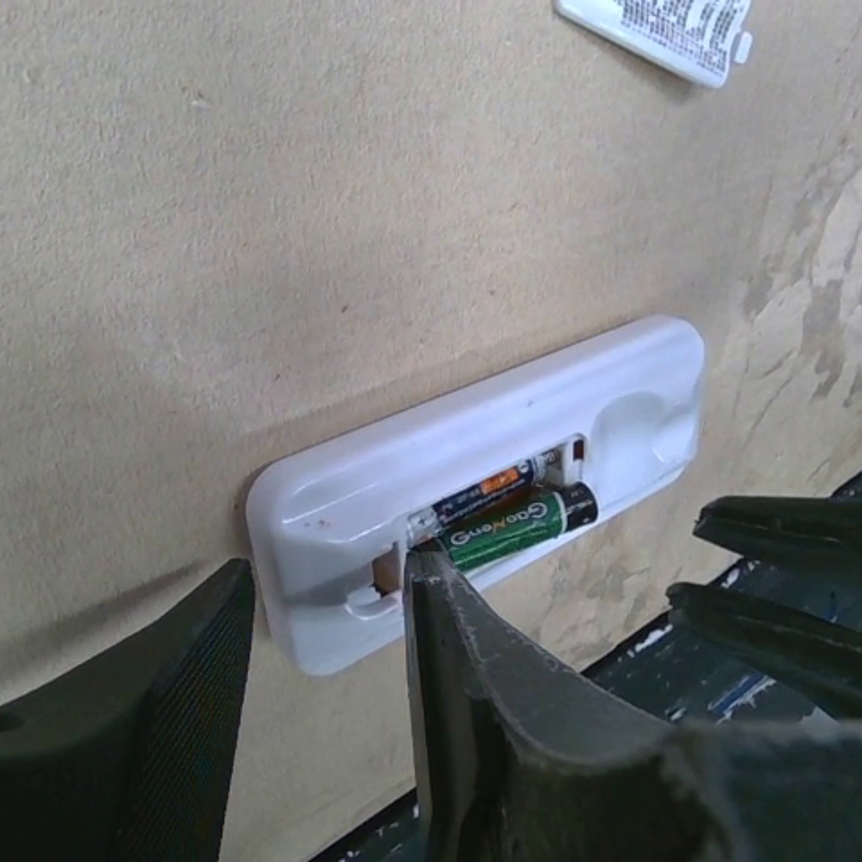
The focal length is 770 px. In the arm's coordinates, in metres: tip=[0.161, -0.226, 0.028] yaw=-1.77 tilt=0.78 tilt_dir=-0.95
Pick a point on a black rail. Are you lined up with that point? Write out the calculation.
Black rail: at (685, 663)
Spot straight below the gripper: (331, 558)
Gap right in the picture ≈ 0.164 m
Gap up in the picture ≈ -0.095 m
Picture right, in the arm's axes = (cos(yaw), sin(yaw)) = (cos(-1.77), sin(-1.77)) = (-0.198, -0.980)
Picture up, in the arm's axes = (-sin(yaw), cos(yaw)) = (0.980, -0.198)
Move = gap right × picture right + gap up × picture up = 0.164 × (-0.198, -0.980) + (-0.095) × (0.980, -0.198) = (-0.126, -0.142) m
Target = tip + move = (0.161, -0.226) + (-0.126, -0.142) = (0.035, -0.368) m
Distance to move = √((-0.126)² + (-0.142)²) = 0.190 m
Lined up (within 0.02 m)? 0.190 ≥ 0.02, so no
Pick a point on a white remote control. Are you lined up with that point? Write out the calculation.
White remote control: at (361, 494)
Spot straight below the gripper: (331, 558)
Gap right in the picture ≈ 0.007 m
Gap up in the picture ≈ 0.012 m
Picture right, in the arm's axes = (cos(yaw), sin(yaw)) = (cos(-1.77), sin(-1.77)) = (-0.198, -0.980)
Picture up, in the arm's axes = (-sin(yaw), cos(yaw)) = (0.980, -0.198)
Move = gap right × picture right + gap up × picture up = 0.007 × (-0.198, -0.980) + 0.012 × (0.980, -0.198) = (0.010, -0.009) m
Target = tip + move = (0.161, -0.226) + (0.010, -0.009) = (0.171, -0.235) m
Distance to move = √(0.010² + (-0.009)²) = 0.013 m
Lined up (within 0.02 m)? 0.013 < 0.02, so yes
